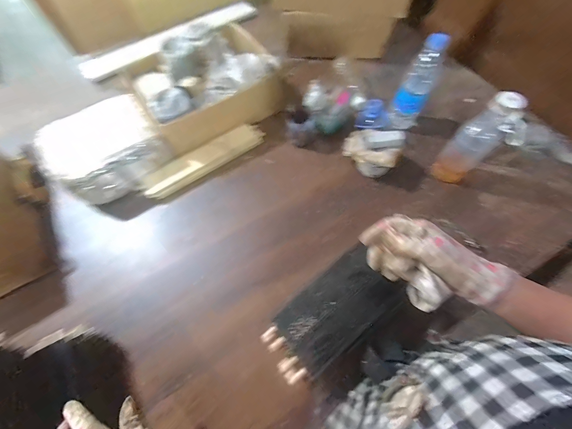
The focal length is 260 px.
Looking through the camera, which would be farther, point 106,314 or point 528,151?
point 528,151

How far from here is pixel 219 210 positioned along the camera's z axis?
62.6 centimetres

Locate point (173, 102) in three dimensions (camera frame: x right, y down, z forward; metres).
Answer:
(-0.241, -0.239, 0.552)

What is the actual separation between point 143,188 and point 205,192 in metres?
0.137

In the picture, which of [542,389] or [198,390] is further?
[198,390]

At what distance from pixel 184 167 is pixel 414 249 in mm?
518

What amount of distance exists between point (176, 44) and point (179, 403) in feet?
2.423

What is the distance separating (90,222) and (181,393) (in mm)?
407

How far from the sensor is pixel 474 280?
302 mm

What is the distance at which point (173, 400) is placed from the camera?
1.419 feet

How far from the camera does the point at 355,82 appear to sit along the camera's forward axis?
2.362 feet

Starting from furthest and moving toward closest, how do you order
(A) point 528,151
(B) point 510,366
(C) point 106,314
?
(A) point 528,151, (C) point 106,314, (B) point 510,366

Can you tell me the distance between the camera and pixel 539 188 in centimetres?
59.2

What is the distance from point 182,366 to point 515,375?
1.573 feet

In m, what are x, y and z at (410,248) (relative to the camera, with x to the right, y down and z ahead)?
(0.150, 0.041, 0.309)

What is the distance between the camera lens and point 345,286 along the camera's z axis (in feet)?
1.379

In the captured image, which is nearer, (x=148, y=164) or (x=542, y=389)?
(x=542, y=389)

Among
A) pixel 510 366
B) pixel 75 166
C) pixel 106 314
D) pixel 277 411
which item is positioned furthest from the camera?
pixel 75 166

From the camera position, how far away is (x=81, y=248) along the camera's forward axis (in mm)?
547

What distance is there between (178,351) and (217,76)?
0.593 meters

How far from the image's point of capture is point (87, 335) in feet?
1.438

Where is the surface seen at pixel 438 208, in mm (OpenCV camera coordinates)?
(337, -14, 570)

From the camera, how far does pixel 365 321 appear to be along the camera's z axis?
1.305 feet
